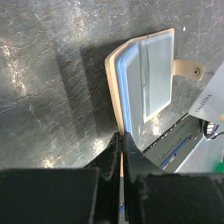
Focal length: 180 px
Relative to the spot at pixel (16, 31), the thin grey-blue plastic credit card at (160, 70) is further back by 4.1 inches.
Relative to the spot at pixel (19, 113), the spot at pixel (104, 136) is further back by 2.6 inches.
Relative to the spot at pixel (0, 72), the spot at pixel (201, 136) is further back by 13.3 inches.
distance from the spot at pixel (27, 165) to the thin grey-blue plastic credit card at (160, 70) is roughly 6.6 inches
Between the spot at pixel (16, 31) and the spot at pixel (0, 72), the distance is 1.0 inches.
